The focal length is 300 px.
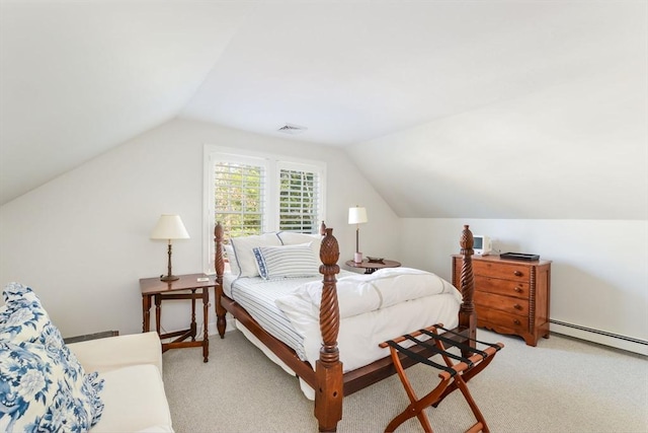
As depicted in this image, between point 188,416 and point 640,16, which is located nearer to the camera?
point 640,16

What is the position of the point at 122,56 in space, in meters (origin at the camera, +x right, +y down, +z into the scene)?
(-0.93, -0.73, 1.38)

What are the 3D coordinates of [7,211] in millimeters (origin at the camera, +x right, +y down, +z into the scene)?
(-2561, -41, 2426)

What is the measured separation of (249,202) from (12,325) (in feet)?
8.60

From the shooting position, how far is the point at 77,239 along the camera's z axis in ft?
8.81

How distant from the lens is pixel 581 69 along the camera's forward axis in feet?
6.56

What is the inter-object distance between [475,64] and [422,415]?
223 centimetres

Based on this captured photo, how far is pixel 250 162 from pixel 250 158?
0.05m

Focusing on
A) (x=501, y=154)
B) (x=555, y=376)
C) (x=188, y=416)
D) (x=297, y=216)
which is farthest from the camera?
(x=297, y=216)

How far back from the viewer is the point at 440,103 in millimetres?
2695

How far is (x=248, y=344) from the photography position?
10.1 ft

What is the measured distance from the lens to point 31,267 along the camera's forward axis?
2.51m

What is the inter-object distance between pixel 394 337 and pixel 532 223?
2.75 metres

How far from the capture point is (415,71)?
2117 millimetres

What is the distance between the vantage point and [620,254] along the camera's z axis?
3041mm

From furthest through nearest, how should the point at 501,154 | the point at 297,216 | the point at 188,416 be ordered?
the point at 297,216 > the point at 501,154 > the point at 188,416

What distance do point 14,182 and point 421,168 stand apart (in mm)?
3894

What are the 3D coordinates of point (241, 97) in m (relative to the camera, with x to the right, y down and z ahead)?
(-0.73, -1.04, 2.64)

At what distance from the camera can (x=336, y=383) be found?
161cm

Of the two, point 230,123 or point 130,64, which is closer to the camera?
point 130,64

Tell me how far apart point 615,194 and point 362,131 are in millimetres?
2549

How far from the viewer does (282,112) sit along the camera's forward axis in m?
2.98

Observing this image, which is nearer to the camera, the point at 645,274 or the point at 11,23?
the point at 11,23
